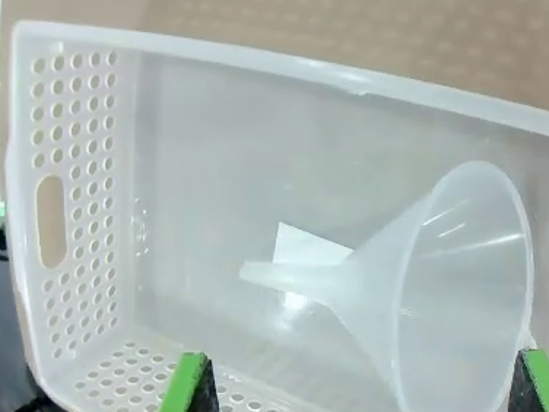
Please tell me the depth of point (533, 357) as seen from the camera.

Approx. 11.9cm

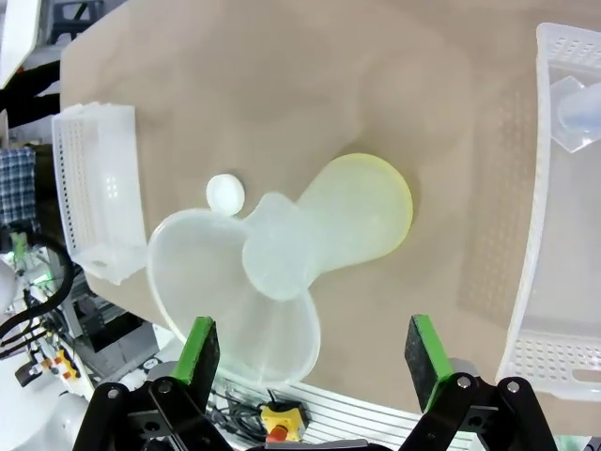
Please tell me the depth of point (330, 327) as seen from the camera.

Approx. 40.1cm

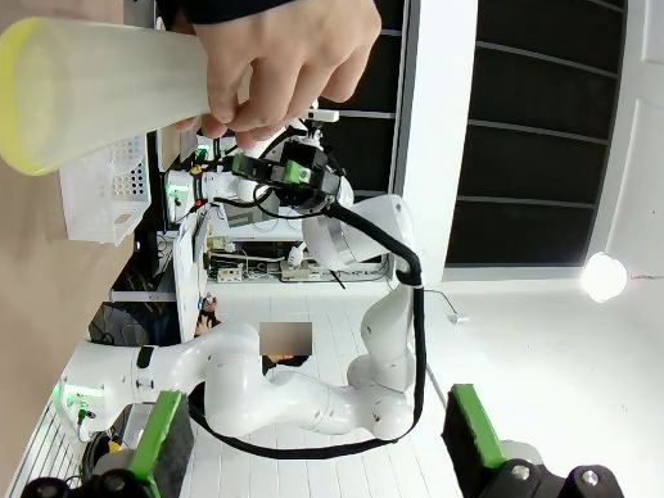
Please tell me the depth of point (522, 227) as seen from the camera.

Approx. 535.3cm

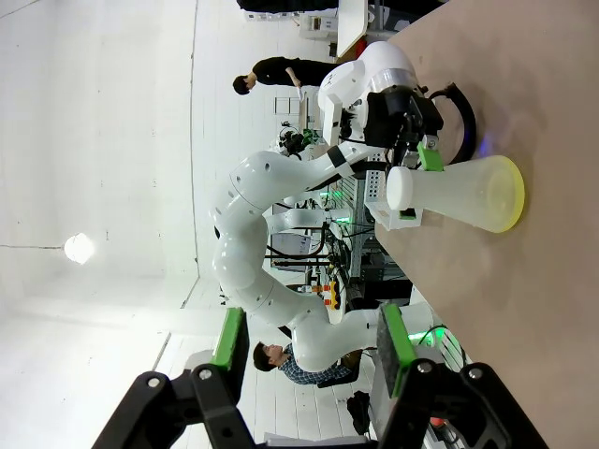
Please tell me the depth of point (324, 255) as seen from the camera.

Approx. 251.6cm

